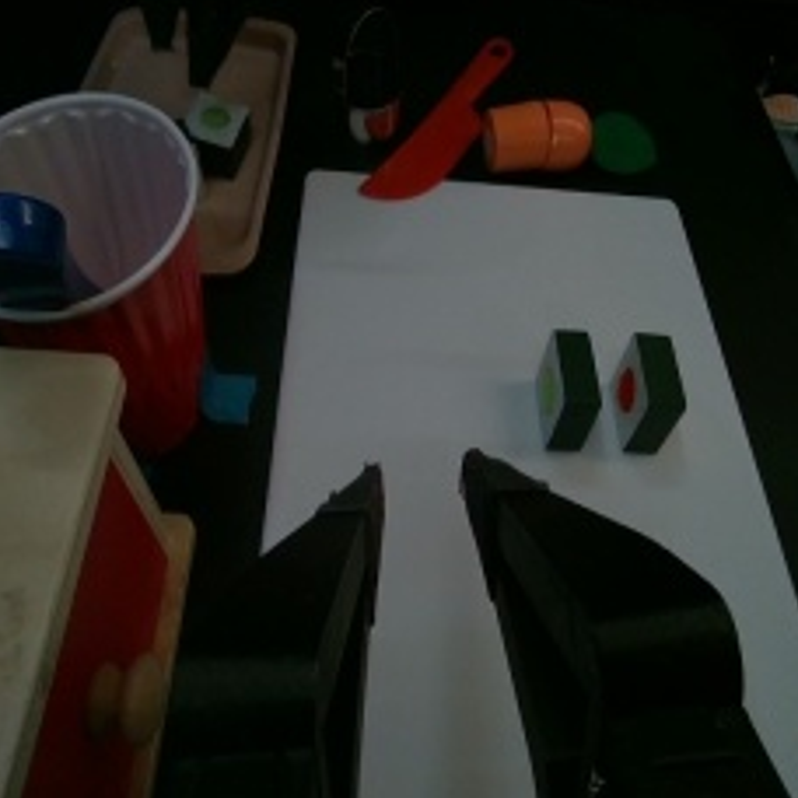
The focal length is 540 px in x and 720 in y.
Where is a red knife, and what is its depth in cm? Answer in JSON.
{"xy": [439, 131], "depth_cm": 37.7}
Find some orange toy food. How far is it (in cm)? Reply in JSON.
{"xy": [544, 131], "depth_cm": 34.7}
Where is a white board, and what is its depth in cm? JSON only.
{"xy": [439, 334], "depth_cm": 30.1}
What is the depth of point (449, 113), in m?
0.386
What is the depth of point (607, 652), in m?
0.070
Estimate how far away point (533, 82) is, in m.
0.421
